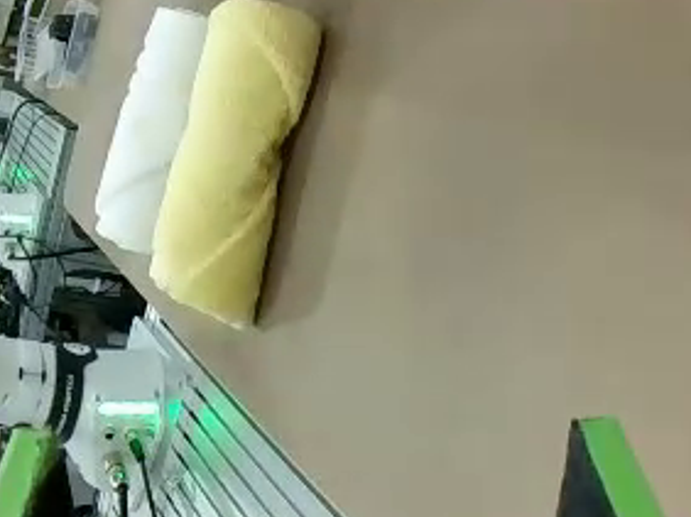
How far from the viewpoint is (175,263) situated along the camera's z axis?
23.52 inches

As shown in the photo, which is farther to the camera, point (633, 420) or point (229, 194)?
point (229, 194)

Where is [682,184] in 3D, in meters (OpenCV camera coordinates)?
(0.133, -0.028, 0.333)

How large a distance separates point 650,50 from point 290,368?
0.316 m

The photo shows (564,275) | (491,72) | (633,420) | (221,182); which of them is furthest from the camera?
(221,182)

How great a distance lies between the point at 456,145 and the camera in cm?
46.3

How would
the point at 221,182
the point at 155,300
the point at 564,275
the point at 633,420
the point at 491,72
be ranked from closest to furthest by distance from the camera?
1. the point at 633,420
2. the point at 564,275
3. the point at 491,72
4. the point at 221,182
5. the point at 155,300

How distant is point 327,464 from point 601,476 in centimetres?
40.6

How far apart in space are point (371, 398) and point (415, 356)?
0.045 meters

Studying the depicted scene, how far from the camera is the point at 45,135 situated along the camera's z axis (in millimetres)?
2370

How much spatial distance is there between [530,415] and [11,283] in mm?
2042

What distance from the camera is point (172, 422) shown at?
108.3 cm

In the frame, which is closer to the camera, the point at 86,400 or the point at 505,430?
the point at 505,430

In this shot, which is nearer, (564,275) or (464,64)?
(564,275)

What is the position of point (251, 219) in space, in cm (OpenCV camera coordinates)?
(-6.3, -2.6, 59.6)

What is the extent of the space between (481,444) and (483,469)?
0.039 feet

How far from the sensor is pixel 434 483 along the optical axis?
433 mm

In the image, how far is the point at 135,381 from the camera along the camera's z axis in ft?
3.645

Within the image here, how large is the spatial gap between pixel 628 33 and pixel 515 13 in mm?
81

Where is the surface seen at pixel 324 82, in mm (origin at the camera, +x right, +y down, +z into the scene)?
(-14, -120, 596)

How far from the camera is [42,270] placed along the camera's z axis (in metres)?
2.115

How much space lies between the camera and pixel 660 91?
0.350m

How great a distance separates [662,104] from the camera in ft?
1.139
